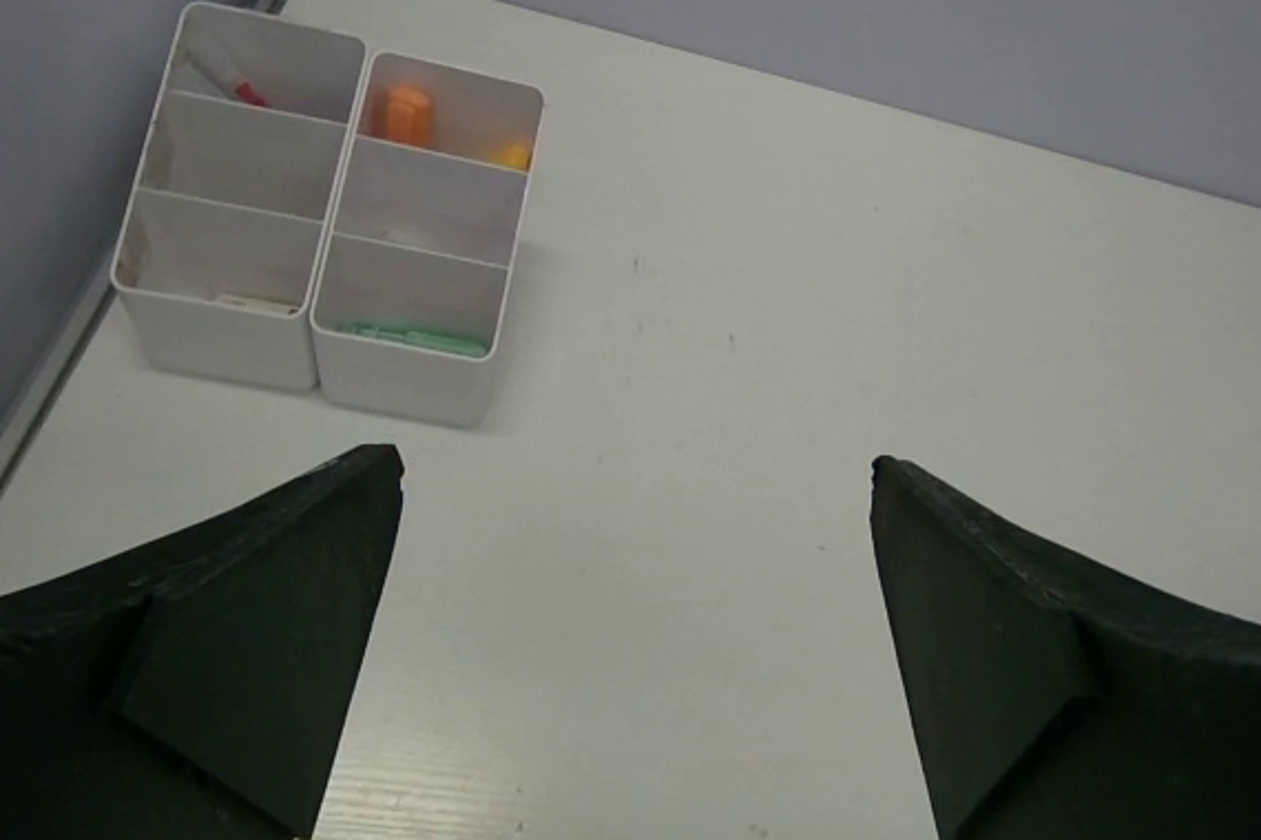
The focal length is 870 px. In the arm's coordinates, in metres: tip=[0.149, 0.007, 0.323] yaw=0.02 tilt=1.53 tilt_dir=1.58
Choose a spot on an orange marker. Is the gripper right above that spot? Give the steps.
Orange marker: pixel (408, 105)
Where the gripper would land: (475, 810)
Gap right in the image ≈ -0.091 m
Gap up in the image ≈ 0.321 m
Image right, in the arm's axes = (cos(yaw), sin(yaw)) = (cos(0.02), sin(0.02)) = (1.000, 0.020)
Image up, in the arm's axes = (-sin(yaw), cos(yaw)) = (-0.020, 1.000)
Move = gap right × image right + gap up × image up = -0.091 × (1.000, 0.020) + 0.321 × (-0.020, 1.000) = (-0.097, 0.319) m
Goal = tip + move = (0.149, 0.007) + (-0.097, 0.319) = (0.052, 0.326) m
Distance to move = √((-0.097)² + 0.319²) = 0.333 m
Lined up (within 0.02 m)? 0.333 ≥ 0.02, so no
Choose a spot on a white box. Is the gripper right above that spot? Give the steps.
White box: pixel (428, 219)
Where the gripper would land: (475, 810)
Gap right in the image ≈ -0.073 m
Gap up in the image ≈ 0.292 m
Image right, in the arm's axes = (cos(yaw), sin(yaw)) = (cos(0.02), sin(0.02)) = (1.000, 0.020)
Image up, in the arm's axes = (-sin(yaw), cos(yaw)) = (-0.020, 1.000)
Move = gap right × image right + gap up × image up = -0.073 × (1.000, 0.020) + 0.292 × (-0.020, 1.000) = (-0.079, 0.291) m
Goal = tip + move = (0.149, 0.007) + (-0.079, 0.291) = (0.070, 0.298) m
Distance to move = √((-0.079)² + 0.291²) = 0.302 m
Lined up (within 0.02 m)? 0.302 ≥ 0.02, so no
